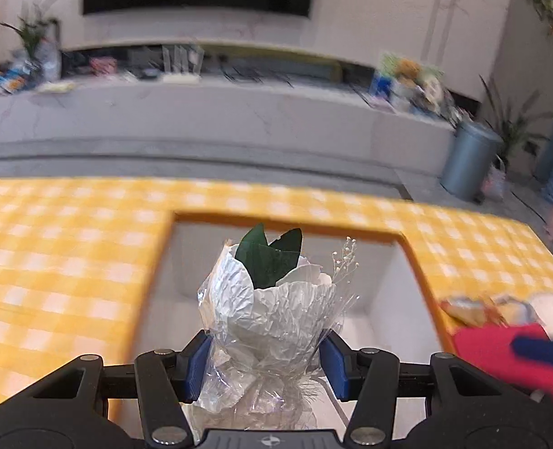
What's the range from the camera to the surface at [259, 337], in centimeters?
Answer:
~11.9 cm
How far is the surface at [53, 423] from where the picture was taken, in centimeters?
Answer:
~5.1 cm
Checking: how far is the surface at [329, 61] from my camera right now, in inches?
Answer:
~68.1 in
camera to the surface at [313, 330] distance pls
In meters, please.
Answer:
~0.121 m
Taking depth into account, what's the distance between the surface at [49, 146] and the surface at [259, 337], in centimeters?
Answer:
~194.3 cm
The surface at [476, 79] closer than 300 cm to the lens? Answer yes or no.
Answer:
Yes
